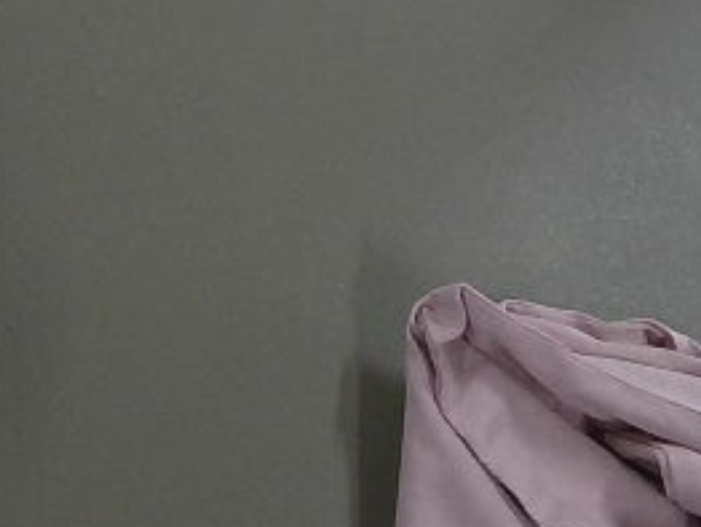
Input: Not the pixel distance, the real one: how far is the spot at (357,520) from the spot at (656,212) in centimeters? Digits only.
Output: 13.0
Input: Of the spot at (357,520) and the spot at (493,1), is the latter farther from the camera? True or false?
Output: true
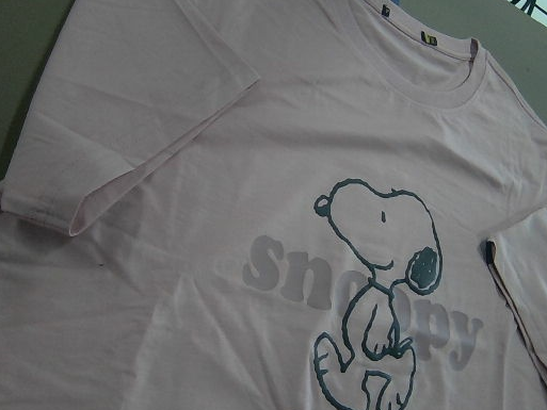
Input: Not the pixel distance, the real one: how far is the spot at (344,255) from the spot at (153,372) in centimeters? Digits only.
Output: 15.1
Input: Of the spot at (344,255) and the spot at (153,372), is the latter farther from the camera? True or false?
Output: false
